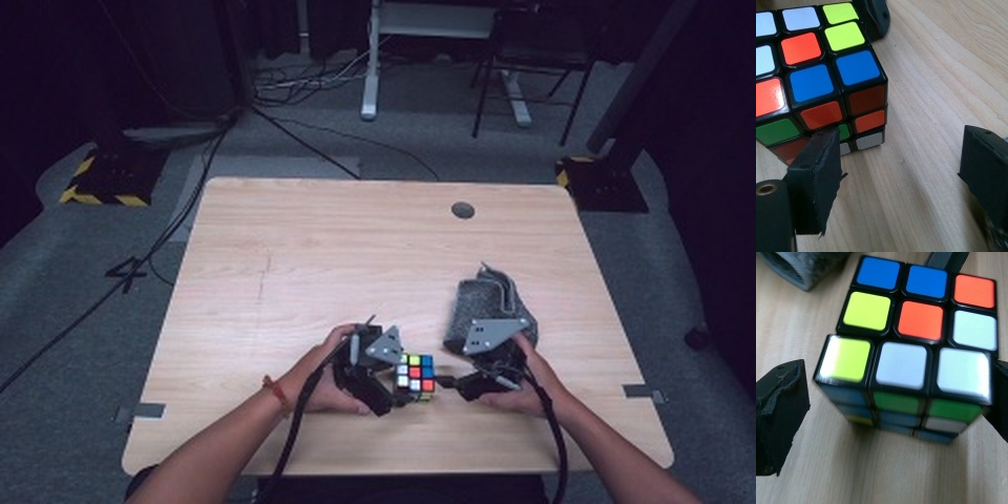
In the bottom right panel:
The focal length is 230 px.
[INFO] width across the cube at (909,357): 0.05 meters
[INFO] the cube at (909,357) estimated length: 0.07 meters
[INFO] the cube at (909,357) camera distance: 0.07 meters
